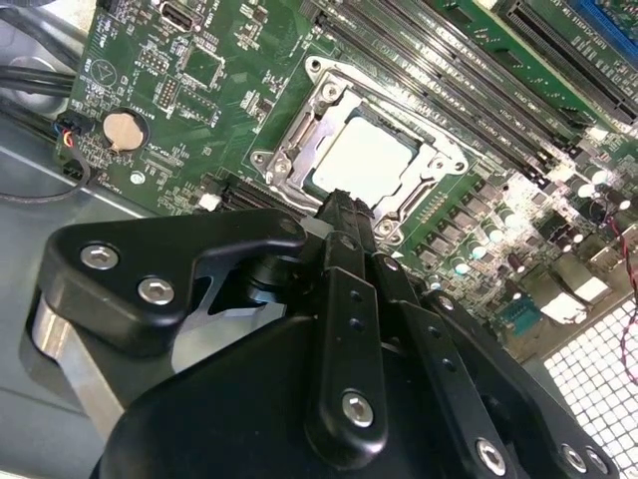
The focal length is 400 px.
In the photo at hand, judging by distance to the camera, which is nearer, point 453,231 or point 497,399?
point 497,399

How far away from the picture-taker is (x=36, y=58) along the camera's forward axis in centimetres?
20.2

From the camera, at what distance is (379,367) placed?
0.241ft

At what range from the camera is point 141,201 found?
0.746 ft

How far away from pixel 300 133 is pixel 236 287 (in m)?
0.12

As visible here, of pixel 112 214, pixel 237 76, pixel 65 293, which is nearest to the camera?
pixel 65 293

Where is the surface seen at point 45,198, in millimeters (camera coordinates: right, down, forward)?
(-130, -19, 188)

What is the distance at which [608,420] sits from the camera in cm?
20.0

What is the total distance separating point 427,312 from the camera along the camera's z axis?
0.330 feet

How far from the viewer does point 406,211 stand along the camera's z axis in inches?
8.85

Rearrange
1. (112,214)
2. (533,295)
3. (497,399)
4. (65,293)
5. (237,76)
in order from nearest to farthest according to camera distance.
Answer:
(65,293)
(497,399)
(237,76)
(112,214)
(533,295)

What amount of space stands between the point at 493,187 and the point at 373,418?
0.19 metres

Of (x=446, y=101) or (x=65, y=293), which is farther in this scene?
(x=446, y=101)

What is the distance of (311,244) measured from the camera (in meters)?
0.12

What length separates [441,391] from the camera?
74 mm

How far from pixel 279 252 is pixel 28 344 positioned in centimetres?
5.7

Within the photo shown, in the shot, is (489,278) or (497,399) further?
(489,278)

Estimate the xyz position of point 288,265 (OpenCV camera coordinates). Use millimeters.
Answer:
(-8, 8, 108)

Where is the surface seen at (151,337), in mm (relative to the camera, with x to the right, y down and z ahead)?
(-28, 17, 67)

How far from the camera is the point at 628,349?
0.21 metres

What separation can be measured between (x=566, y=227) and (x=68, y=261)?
0.24 metres

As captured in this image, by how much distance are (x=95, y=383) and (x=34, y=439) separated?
0.289 feet

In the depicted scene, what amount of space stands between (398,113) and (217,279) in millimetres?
142
